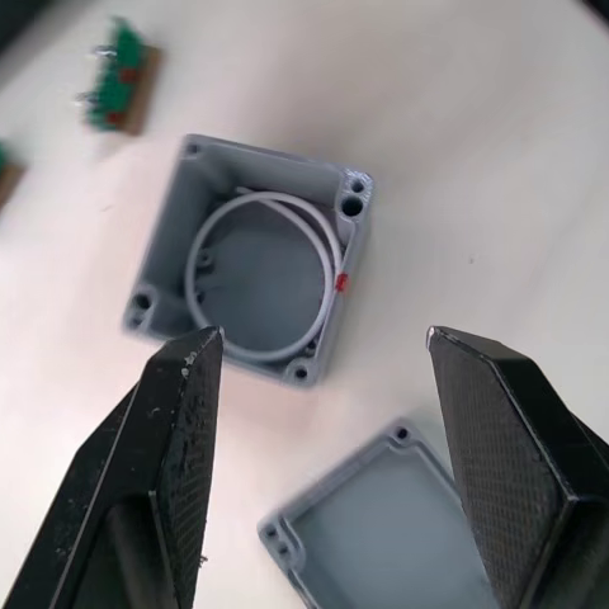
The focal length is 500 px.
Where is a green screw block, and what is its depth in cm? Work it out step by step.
Pixel: (121, 69)
Edge pixels: (102, 129), (134, 30)
Span in the image = √((134 − 102)² + (129 − 30)²) = 104 px
Actual span ≈ 5.3 cm
Distance = focal length × actual span ÷ span in the image = 500 × 5.3 ÷ 104 = 25.5 cm
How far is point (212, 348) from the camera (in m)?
0.090
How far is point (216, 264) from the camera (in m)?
0.207
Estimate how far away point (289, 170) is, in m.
0.179
